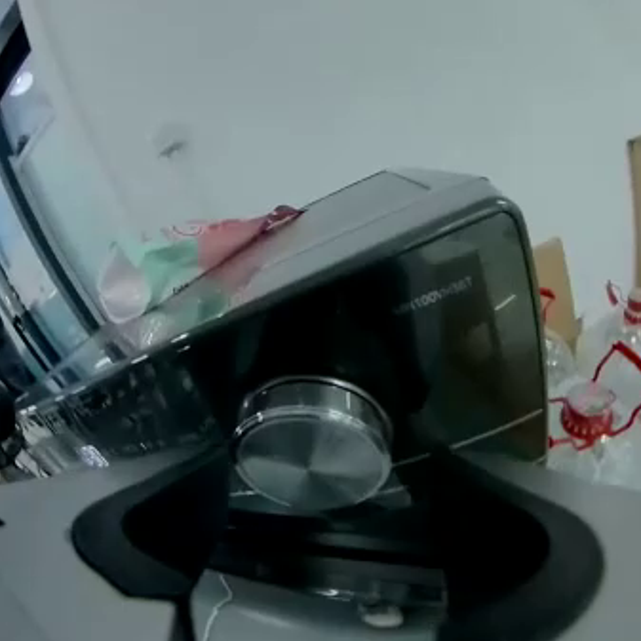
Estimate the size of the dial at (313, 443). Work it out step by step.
Actual size: about 4.8 cm
Endpoints: (310, 515), (317, 376)
Size in pixels = sqrt((317 - 310)^2 + (515 - 376)^2) = 139 px
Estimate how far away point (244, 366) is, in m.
0.11
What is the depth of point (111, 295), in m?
0.27
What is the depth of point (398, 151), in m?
0.69
